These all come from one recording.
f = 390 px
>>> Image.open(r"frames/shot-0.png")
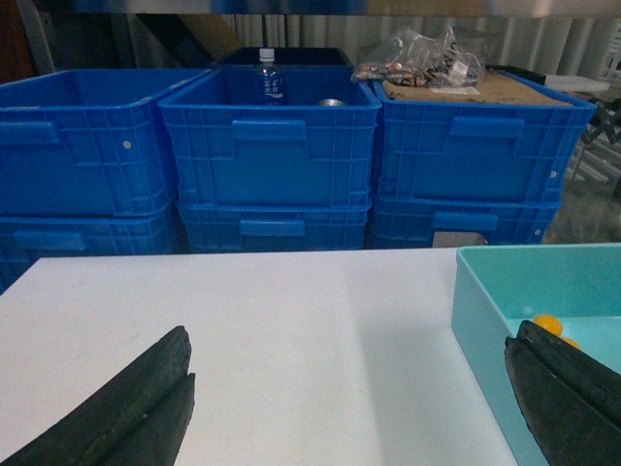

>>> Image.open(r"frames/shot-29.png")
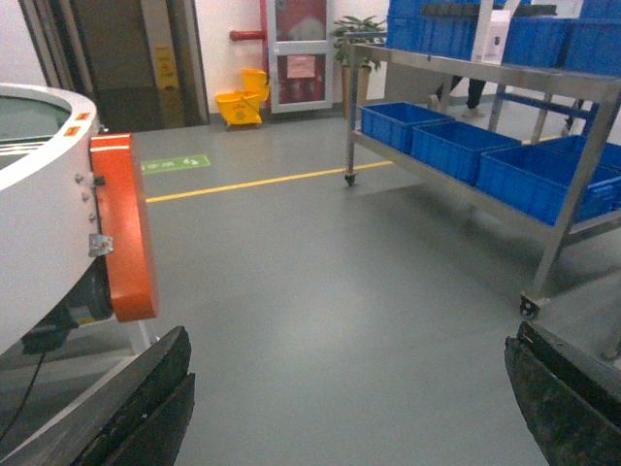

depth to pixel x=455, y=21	1.731 meters.
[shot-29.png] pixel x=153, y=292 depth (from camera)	0.953 meters.
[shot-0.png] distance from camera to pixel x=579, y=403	0.078 meters.
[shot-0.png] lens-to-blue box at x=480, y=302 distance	0.361 meters.
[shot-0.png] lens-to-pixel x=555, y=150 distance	0.601 meters.
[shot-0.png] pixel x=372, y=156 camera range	0.590 meters.
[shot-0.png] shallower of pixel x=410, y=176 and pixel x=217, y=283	Pixel x=217, y=283.
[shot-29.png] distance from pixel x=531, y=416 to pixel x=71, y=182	0.886 meters.
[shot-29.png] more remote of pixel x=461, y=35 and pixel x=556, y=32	Pixel x=461, y=35.
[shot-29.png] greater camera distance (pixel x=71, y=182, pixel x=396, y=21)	Pixel x=396, y=21.
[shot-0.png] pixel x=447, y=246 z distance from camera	0.692 meters.
